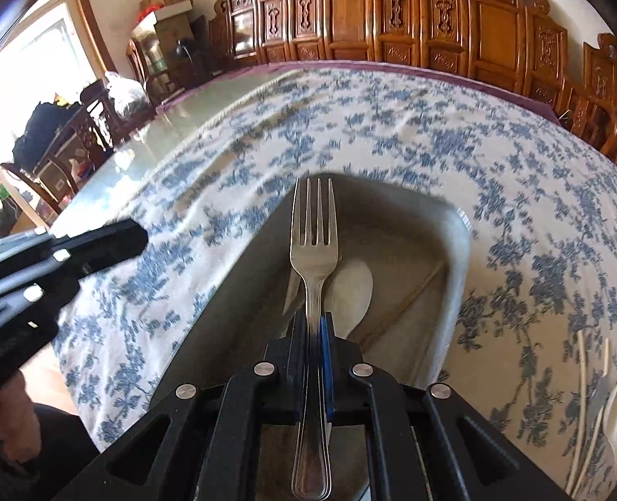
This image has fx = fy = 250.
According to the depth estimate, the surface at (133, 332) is 18.7 cm from the camera.
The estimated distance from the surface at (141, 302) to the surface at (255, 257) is 14.8 cm.
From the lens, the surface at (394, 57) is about 86.4 cm away.
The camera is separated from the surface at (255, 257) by 15.6 cm.
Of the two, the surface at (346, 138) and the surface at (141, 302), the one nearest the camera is the surface at (141, 302).
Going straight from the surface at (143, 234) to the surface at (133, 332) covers 13.9 cm.
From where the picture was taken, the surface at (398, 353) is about 14.5 cm away.
